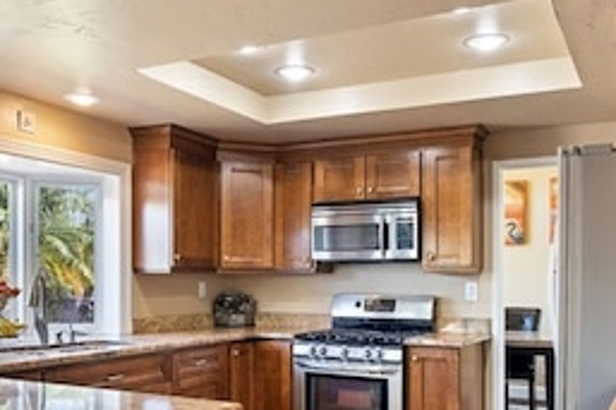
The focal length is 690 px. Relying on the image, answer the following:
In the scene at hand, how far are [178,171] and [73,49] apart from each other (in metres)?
1.58

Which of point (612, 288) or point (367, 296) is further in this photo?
point (367, 296)

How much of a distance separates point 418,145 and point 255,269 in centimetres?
142

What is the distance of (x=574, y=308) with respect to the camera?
248cm

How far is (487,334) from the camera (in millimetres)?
4522

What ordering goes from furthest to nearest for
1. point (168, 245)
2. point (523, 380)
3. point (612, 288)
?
point (523, 380)
point (168, 245)
point (612, 288)

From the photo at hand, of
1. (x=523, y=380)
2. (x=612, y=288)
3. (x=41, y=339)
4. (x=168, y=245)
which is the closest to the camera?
(x=612, y=288)

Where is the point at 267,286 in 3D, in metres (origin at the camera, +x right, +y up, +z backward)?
(-0.32, -0.65, -5.27)

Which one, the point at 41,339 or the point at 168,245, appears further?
the point at 168,245

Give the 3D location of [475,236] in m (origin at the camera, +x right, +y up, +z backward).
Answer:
(1.07, -0.22, -4.45)

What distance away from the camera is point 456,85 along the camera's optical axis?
13.0 ft

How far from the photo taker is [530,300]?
626 cm

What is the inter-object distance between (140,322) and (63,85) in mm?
1671

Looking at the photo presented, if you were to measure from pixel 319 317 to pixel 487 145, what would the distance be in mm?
1690

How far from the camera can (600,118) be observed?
4.28 m

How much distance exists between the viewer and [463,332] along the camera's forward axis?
4559mm

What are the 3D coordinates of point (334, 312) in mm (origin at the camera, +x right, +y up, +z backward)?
(187, -795, -4914)

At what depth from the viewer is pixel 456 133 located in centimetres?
445

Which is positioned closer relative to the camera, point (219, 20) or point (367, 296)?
point (219, 20)

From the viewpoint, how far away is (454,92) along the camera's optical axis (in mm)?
3971

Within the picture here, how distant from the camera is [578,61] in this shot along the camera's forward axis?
124 inches

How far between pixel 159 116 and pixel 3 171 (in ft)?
3.16

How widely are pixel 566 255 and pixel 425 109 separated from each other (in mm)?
1735
